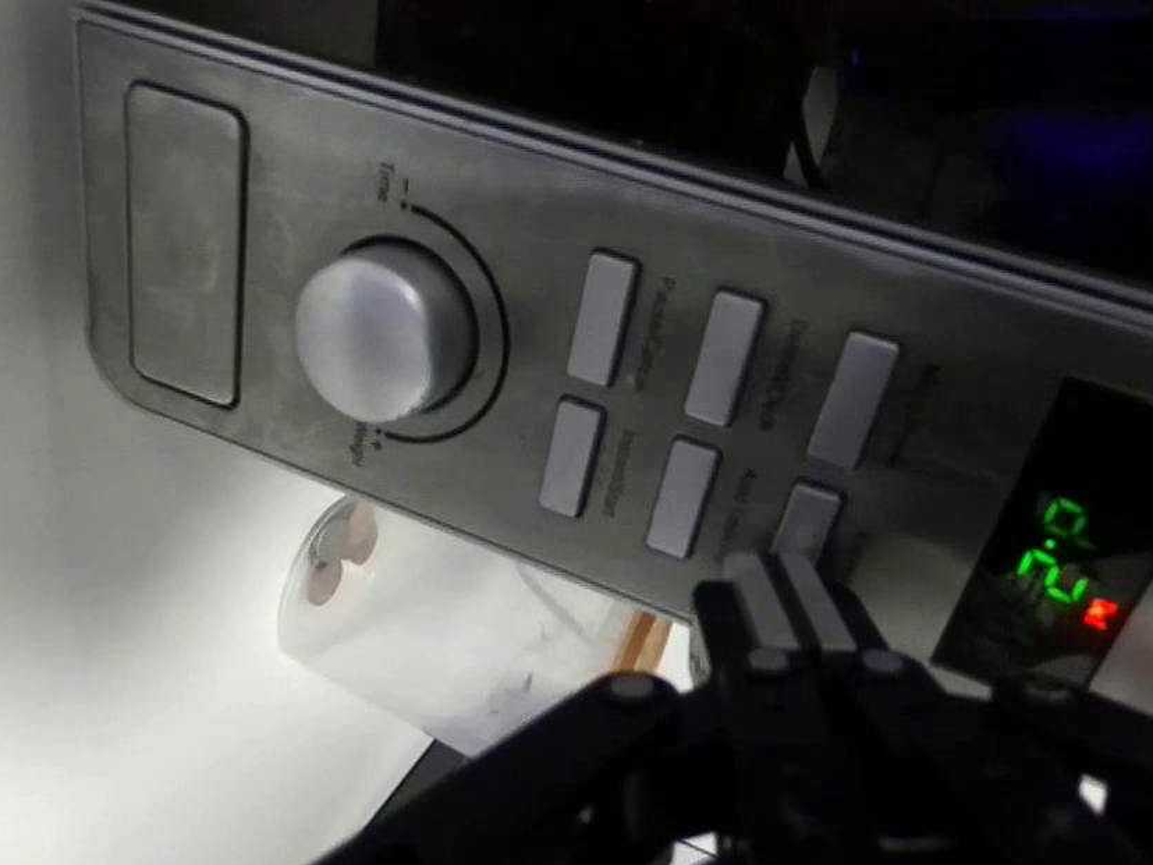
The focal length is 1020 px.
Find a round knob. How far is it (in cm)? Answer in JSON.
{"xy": [382, 332], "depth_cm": 18.4}
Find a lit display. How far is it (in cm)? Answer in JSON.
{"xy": [1078, 538], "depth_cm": 16.4}
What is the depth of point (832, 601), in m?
0.153
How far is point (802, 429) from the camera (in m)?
0.174
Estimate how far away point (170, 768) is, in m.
0.359
